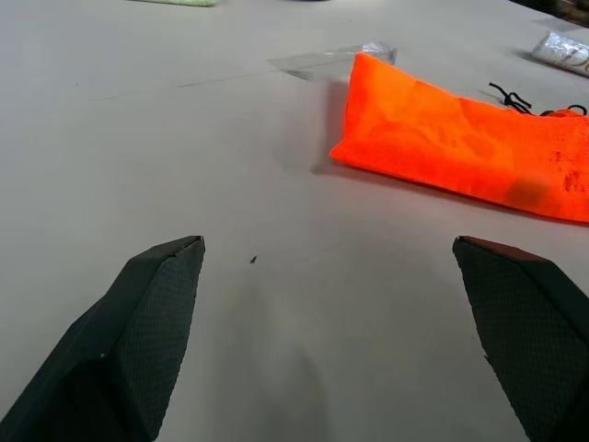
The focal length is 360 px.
Q1. How far is pixel column 525, row 192 from where the picture was taken? Report lengths in cm. Answer in a sentence.
A1. The picture puts pixel column 525, row 192 at a depth of 20.7 centimetres.

Q2. How far would I have to move to get from pixel column 316, row 329 to pixel column 86, row 325 in a straight line? Report lengths in cm. Answer in a sentence.
A2. The direct distance between pixel column 316, row 329 and pixel column 86, row 325 works out to 9.1 centimetres.

Q3. At what distance from the camera does pixel column 531, row 67 appear? Report lengths in cm. Answer in a sentence.
A3. The distance from the camera to pixel column 531, row 67 is 41.3 centimetres.

Q4. How far back from the lens is pixel column 86, row 325? Report lengths in cm. Answer in a sentence.
A4. The range from the camera to pixel column 86, row 325 is 6.0 centimetres.

